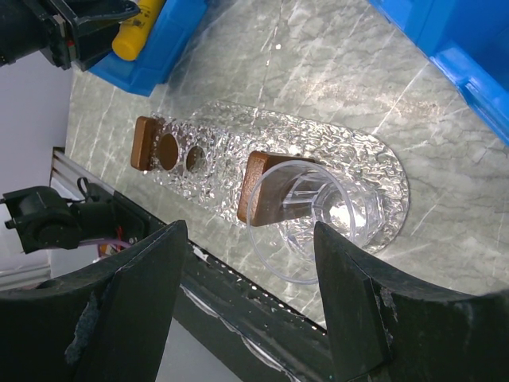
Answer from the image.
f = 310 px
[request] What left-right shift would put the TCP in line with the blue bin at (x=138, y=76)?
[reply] 15.3 cm left
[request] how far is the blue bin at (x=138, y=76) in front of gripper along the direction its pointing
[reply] around 28.4 cm
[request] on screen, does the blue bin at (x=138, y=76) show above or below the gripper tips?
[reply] above
